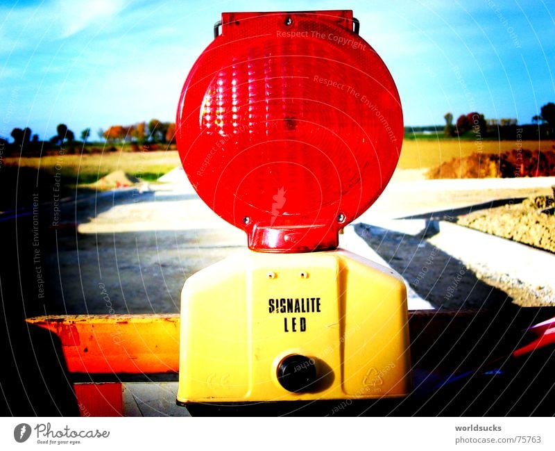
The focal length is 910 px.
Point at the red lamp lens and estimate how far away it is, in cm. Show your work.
Pixel: (289, 126)
Edge pixels: (285, 13), (293, 251)
Span in pixels = √((293 − 285)² + (251 − 13)²) = 238 px
Actual span ≈ 19.5 cm
Depth = focal length × actual span / span in pixels = 910 × 19.5 / 238 = 74.6 cm
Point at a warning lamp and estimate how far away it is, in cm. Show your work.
Pixel: (293, 208)
Edge pixels: (287, 13), (295, 399)
Span in pixels = √((295 − 287)² + (399 − 13)²) = 386 px
Actual span ≈ 32.4 cm
Depth = focal length × actual span / span in pixels = 910 × 32.4 / 386 = 76.4 cm
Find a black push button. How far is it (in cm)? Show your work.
Pixel: (297, 373)
Edge pixels: (277, 367), (316, 379)
Span in pixels = √((316 − 277)² + (379 − 367)²) = 41 px
Actual span ≈ 3.4 cm
Depth = focal length × actual span / span in pixels = 910 × 3.4 / 41 = 75.5 cm
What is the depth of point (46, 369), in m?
0.927
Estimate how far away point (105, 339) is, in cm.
90.3
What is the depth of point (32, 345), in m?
0.930
